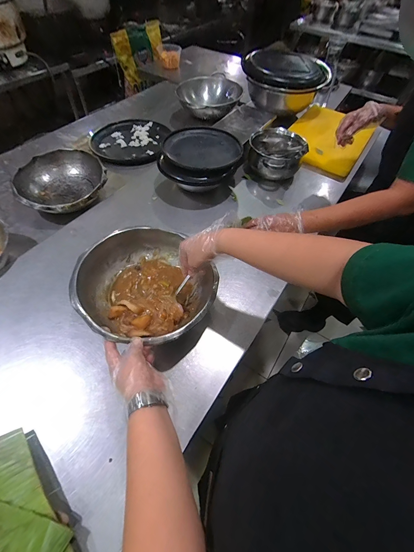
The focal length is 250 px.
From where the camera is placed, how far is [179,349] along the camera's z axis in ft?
1.747

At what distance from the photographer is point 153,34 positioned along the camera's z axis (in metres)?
1.864

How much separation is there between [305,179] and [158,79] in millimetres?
1640

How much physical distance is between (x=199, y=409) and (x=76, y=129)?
4.771ft

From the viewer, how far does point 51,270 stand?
2.109 feet

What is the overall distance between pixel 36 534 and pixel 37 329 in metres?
0.344

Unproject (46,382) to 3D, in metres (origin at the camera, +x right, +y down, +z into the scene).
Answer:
(-0.314, 0.209, 0.499)

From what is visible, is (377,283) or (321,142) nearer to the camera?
(377,283)

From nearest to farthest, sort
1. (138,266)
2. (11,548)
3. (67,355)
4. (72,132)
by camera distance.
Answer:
1. (11,548)
2. (67,355)
3. (138,266)
4. (72,132)

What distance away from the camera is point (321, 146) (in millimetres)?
1169

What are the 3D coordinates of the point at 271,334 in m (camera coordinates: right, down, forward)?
(0.391, 0.356, 1.547)

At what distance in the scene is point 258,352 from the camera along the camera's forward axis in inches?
57.66

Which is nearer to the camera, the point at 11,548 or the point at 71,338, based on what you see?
the point at 11,548

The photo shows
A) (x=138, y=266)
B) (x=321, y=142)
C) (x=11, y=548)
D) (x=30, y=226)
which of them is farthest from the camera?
(x=321, y=142)

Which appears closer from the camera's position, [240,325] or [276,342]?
[240,325]

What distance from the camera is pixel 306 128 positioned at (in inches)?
47.24

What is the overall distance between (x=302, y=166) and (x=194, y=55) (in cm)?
203.9

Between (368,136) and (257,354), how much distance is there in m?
1.139

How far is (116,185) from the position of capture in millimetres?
976

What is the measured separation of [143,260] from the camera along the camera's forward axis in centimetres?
64.8

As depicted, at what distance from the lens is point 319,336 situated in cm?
157.4

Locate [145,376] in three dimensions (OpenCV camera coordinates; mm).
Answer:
(-92, 150, 378)

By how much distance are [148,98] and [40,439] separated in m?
1.634
